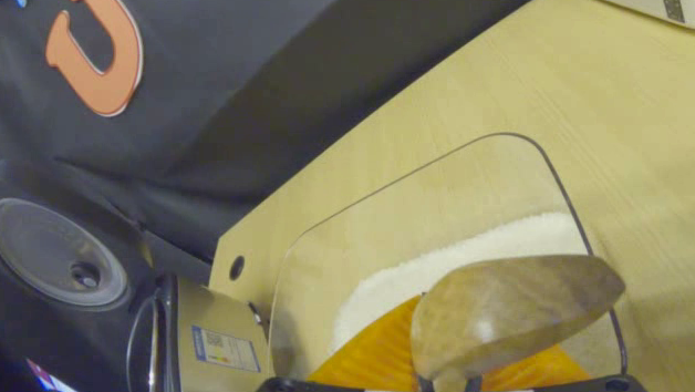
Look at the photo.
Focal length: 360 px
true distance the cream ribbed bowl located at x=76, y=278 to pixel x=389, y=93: not in view
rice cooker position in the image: x=186, y=361
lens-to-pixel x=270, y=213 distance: 63.5 centimeters
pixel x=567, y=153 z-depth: 25.5 centimeters
